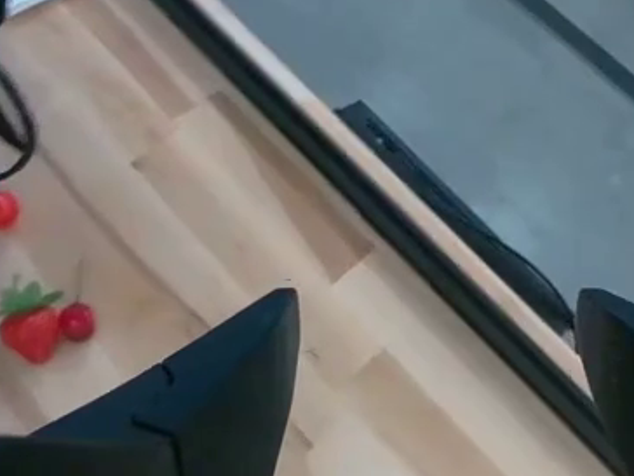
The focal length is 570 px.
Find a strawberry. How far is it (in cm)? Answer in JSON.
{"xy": [28, 325], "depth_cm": 32.5}
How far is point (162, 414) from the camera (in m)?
0.060
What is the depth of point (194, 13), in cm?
44.3
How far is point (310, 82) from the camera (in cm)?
144.1
